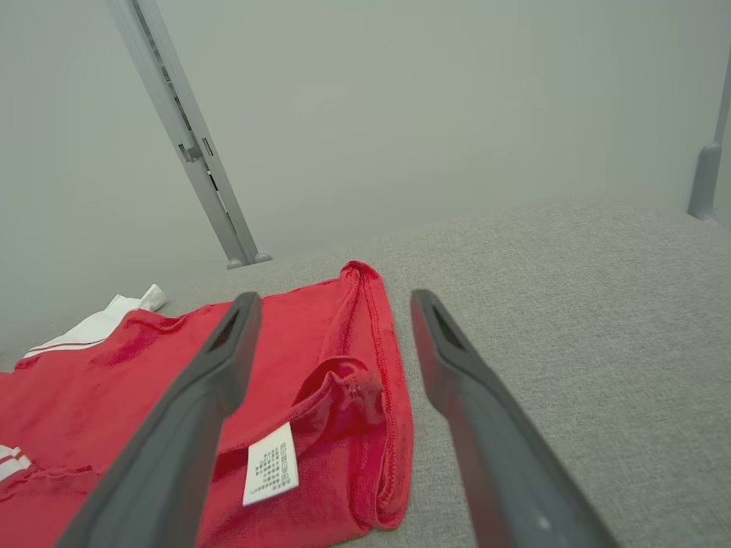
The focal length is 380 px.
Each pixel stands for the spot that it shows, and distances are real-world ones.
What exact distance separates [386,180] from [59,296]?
0.852 metres

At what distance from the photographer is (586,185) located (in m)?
0.820

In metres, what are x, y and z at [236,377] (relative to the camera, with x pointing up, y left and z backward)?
(-0.024, 0.030, -0.085)

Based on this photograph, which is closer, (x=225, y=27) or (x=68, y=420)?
(x=68, y=420)

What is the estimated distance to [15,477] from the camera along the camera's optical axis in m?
0.224

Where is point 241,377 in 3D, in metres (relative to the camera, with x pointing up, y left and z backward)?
(-0.025, 0.030, -0.087)

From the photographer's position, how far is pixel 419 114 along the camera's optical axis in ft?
2.374

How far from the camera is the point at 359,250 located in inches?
17.92

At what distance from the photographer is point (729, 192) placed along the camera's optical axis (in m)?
0.844

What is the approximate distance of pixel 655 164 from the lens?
80.8 centimetres

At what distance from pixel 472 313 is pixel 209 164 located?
25.24 inches

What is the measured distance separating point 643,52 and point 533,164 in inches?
9.95

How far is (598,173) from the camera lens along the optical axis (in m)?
0.811

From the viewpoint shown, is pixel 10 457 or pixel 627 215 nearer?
pixel 10 457

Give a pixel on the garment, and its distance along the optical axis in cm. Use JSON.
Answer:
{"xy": [87, 380], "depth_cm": 31.4}

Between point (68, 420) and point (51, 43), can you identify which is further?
point (51, 43)

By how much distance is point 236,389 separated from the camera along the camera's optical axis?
8.5 centimetres

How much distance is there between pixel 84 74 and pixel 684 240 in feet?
3.003
